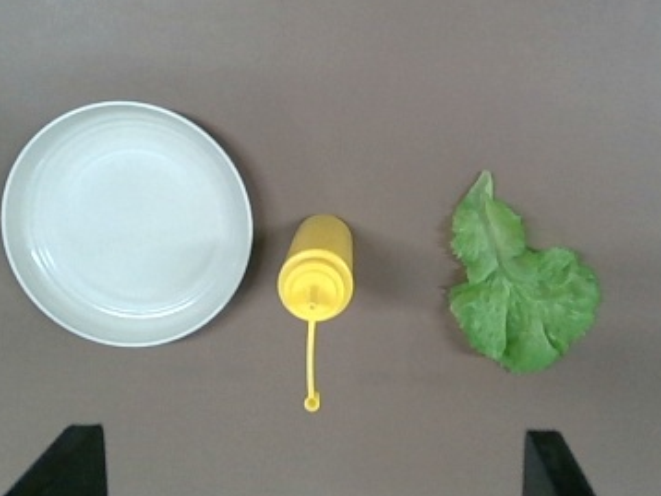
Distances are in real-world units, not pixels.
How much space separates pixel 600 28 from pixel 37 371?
0.549 metres

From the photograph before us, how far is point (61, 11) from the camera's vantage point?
1.839 feet

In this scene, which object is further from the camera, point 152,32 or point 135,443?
point 135,443

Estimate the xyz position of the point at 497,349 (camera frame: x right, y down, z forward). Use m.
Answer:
(0.137, 0.082, 0.585)

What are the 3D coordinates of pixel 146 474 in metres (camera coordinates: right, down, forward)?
(-0.159, 0.197, 0.650)

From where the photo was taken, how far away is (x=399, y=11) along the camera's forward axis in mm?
549

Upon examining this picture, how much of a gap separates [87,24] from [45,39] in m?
0.036

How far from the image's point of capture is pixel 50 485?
0.427 ft

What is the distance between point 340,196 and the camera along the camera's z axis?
0.586 meters

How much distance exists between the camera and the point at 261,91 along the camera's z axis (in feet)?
1.865

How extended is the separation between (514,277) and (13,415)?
1.455 feet

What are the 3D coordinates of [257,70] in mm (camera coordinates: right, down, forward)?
(-58, -142, 565)

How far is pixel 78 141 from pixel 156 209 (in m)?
0.081

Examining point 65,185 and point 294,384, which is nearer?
point 65,185

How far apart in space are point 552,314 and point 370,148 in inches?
8.06

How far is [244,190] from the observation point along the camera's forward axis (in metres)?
0.562

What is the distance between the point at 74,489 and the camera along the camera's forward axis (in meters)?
0.141

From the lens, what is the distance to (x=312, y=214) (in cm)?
59.1

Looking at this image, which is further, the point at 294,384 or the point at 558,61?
the point at 294,384

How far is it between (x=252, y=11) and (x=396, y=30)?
0.376 feet

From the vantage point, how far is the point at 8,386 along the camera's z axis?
63.6cm
